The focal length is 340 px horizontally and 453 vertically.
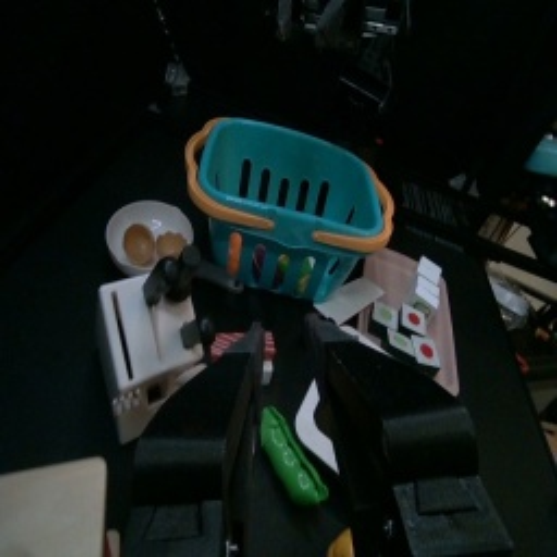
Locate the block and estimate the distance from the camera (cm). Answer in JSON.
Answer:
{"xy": [403, 342], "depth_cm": 48.2}

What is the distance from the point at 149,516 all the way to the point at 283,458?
28.5 centimetres

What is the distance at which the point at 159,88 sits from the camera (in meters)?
0.778

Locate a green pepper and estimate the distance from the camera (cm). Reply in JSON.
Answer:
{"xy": [290, 462], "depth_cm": 33.3}

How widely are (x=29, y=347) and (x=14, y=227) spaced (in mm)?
149

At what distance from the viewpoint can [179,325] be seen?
0.944 ft

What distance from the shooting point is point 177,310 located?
0.950ft

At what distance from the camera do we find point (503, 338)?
57.6 centimetres

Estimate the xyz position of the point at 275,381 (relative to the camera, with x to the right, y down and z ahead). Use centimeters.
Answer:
(-0.5, 9.2, 41.7)

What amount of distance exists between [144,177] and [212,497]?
1.933 feet

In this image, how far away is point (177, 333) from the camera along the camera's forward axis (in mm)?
285

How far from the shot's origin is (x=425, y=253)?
0.667 metres

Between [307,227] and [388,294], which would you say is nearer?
[307,227]

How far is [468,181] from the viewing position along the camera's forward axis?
87.1 centimetres

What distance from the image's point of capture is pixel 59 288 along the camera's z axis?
418mm

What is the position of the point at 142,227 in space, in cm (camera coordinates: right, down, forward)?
(-18.1, -5.4, 45.0)

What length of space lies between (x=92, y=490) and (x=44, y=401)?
18.0 cm

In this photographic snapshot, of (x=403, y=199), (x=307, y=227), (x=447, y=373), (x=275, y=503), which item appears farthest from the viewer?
(x=403, y=199)

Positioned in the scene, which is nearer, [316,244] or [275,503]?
[275,503]
